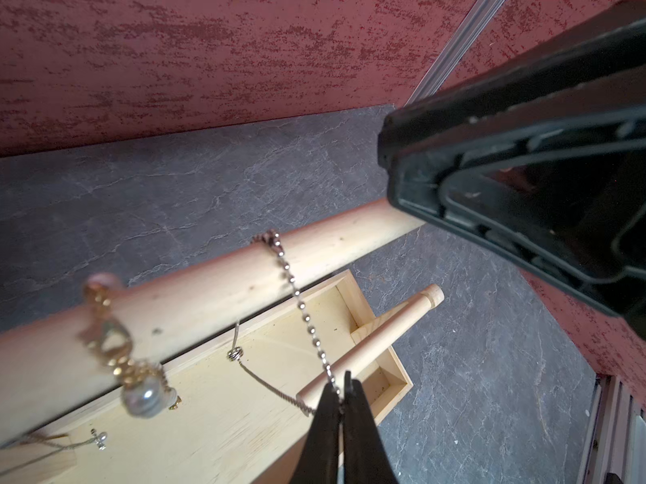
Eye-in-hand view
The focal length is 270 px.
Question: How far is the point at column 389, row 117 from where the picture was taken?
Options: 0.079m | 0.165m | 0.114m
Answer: 0.079m

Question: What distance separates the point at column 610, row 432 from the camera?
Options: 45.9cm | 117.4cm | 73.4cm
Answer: 45.9cm

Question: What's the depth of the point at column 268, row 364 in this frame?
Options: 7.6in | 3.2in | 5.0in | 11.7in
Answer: 11.7in

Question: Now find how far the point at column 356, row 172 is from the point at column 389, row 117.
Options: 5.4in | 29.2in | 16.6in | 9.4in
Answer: 16.6in

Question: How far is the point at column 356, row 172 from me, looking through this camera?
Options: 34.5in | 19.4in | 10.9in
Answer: 19.4in

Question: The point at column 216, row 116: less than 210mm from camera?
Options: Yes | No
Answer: No

